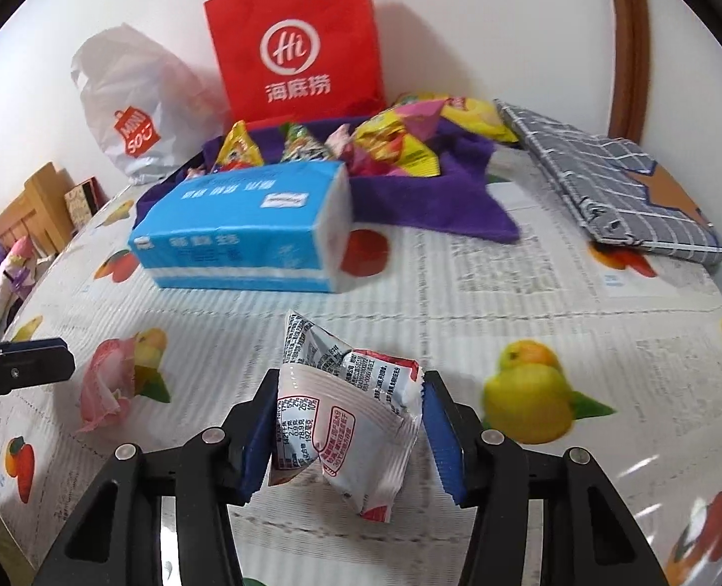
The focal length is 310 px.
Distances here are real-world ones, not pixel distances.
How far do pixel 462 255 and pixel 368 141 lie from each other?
0.123 meters

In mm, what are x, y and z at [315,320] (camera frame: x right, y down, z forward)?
(-27, 16, 181)

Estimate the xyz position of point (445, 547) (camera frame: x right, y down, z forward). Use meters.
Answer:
(0.035, 0.100, 0.088)

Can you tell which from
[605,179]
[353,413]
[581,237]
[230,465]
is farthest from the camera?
[605,179]

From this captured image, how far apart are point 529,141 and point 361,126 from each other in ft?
0.659

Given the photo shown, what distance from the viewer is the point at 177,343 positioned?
0.177 m

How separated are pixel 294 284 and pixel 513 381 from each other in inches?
5.52

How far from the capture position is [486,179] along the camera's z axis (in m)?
0.279

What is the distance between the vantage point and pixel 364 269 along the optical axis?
0.683 ft

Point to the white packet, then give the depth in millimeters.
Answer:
[342, 424], 88 millimeters

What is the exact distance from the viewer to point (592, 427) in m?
0.111

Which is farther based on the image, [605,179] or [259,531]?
[605,179]

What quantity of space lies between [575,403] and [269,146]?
45.3cm

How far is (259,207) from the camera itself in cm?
16.8

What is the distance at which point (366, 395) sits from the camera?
0.323ft

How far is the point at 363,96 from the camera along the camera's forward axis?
1.143ft

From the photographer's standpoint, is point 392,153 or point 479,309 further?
point 392,153

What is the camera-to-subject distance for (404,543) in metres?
0.091
